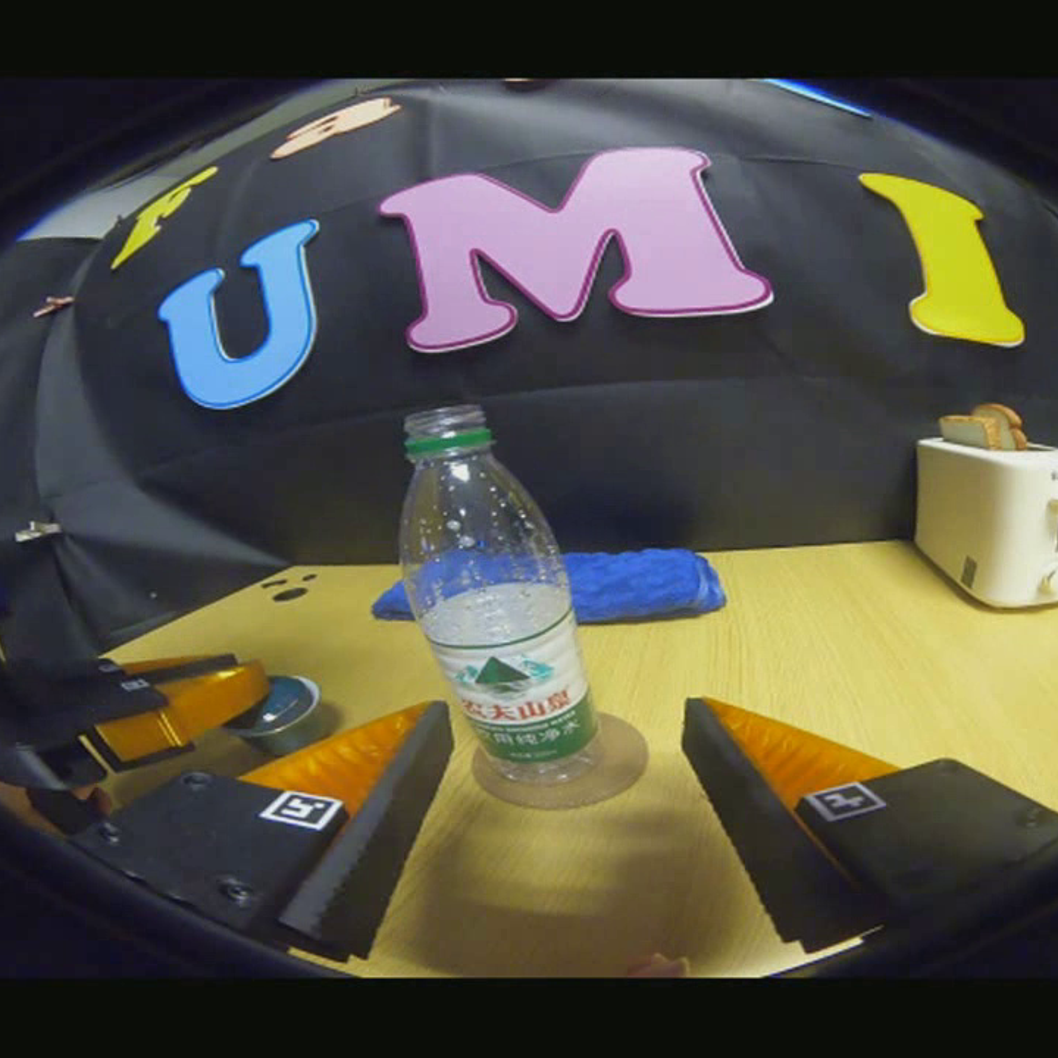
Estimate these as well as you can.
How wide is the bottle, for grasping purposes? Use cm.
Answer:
6.6 cm
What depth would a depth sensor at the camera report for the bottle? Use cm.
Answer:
18.7 cm
